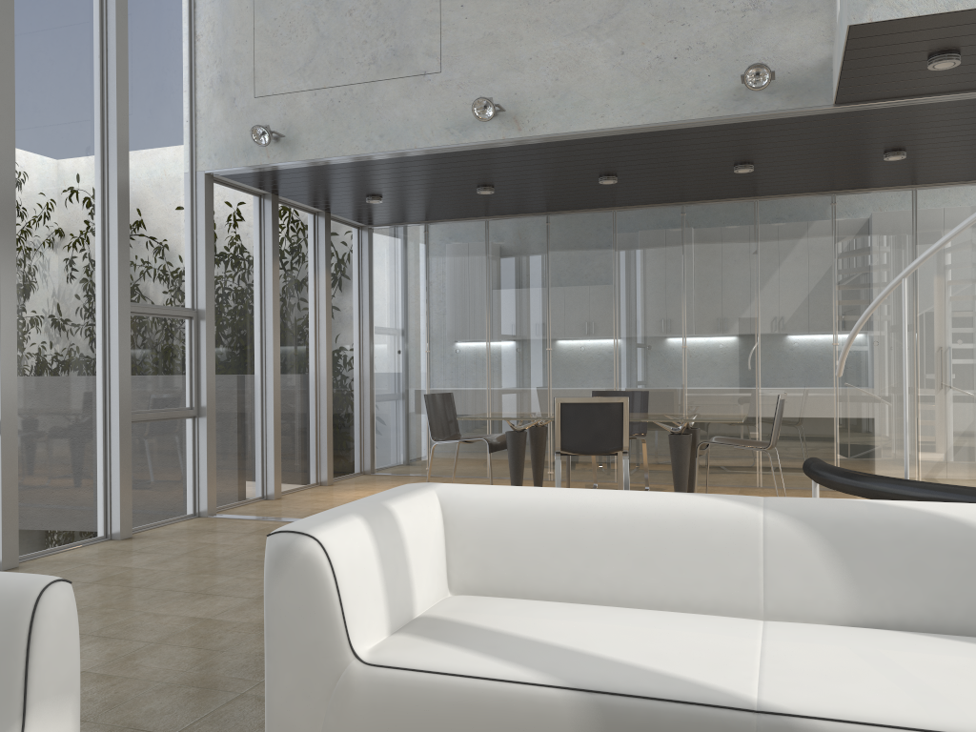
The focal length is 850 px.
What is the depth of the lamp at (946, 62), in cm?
432.2
